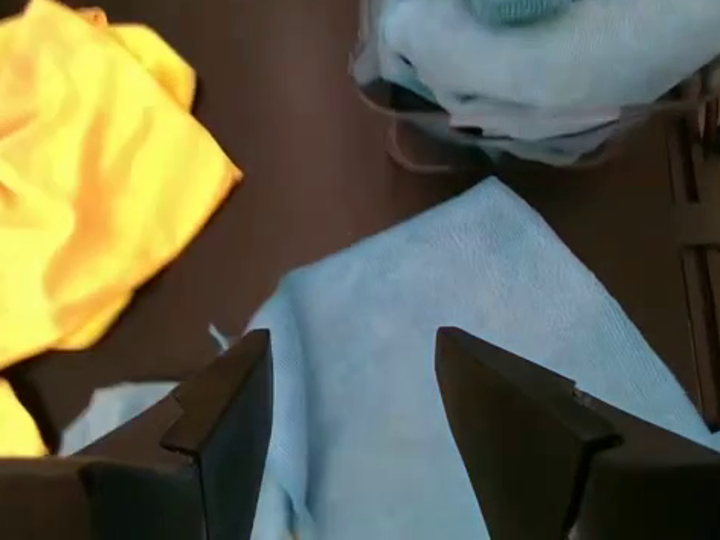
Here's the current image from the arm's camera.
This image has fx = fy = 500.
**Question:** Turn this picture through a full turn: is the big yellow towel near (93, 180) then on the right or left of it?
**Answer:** Left.

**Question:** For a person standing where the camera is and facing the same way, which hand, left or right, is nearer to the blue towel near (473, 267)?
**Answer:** Right.

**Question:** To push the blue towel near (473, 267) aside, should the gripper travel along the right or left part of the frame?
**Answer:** Right.

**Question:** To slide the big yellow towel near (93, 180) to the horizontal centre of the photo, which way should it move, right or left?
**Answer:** Right.

